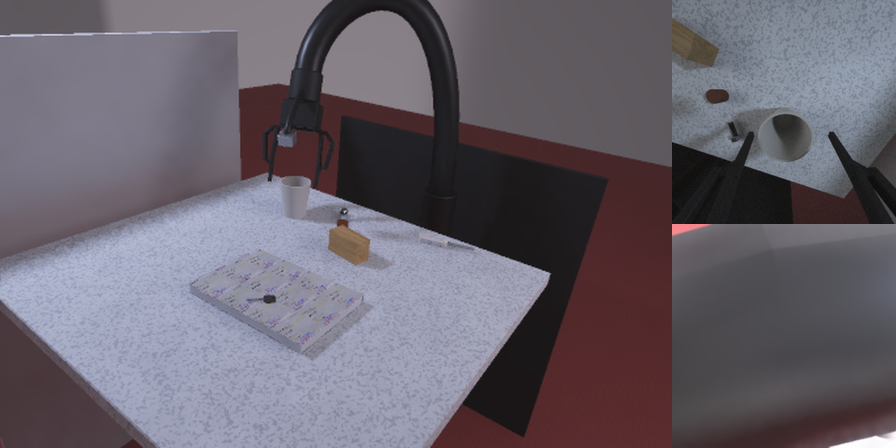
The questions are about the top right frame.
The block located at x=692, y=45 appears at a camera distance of 12 cm.
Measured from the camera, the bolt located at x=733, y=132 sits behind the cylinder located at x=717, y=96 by 3 cm.
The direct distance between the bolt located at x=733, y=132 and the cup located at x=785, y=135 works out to 11 cm.
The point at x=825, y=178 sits 24 cm from the camera.
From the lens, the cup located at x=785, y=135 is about 17 cm away.
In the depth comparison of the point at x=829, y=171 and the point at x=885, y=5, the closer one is the point at x=885, y=5.
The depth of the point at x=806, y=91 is 18 cm.
